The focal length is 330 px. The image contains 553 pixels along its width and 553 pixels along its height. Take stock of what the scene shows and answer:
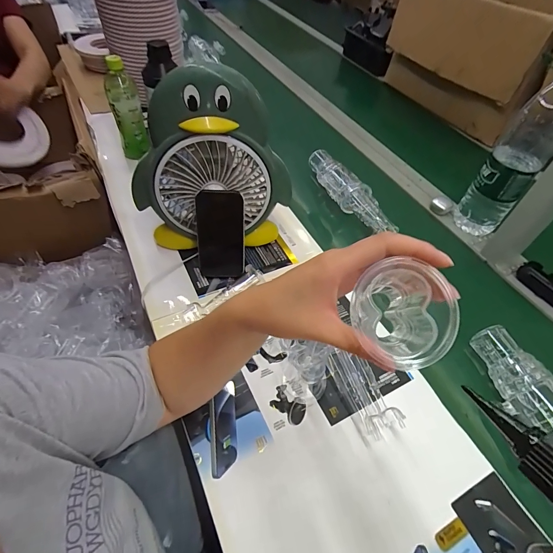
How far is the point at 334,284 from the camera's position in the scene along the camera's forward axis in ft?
0.757

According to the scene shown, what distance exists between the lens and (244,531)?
37.2 cm

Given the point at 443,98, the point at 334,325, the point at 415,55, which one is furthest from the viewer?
the point at 443,98

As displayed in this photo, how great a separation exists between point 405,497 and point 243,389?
238mm

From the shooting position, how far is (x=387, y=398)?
1.553 feet

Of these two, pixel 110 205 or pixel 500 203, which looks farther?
pixel 110 205

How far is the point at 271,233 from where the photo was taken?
627 mm

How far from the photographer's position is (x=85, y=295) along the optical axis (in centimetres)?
72.7

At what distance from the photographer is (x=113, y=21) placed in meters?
0.908

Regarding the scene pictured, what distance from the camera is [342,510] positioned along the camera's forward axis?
1.278ft

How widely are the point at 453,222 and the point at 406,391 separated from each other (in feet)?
1.474

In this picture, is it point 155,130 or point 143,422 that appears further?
point 155,130

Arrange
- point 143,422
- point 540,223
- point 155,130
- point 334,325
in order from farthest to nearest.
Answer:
point 540,223 → point 155,130 → point 143,422 → point 334,325

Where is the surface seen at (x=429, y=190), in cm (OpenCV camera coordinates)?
(39.1, -21.9, 84.9)

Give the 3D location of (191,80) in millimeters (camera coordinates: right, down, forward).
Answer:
(-113, -260, 442)

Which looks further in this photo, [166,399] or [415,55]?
[415,55]

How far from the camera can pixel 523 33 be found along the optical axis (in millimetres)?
800

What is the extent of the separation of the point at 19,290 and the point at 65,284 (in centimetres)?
7.8

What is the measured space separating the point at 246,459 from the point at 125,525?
0.500 feet

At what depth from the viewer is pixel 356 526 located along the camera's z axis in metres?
0.381

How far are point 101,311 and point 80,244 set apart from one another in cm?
18.5

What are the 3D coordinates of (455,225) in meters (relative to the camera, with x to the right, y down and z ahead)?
(0.404, -0.115, 0.751)

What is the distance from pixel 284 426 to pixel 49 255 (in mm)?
644
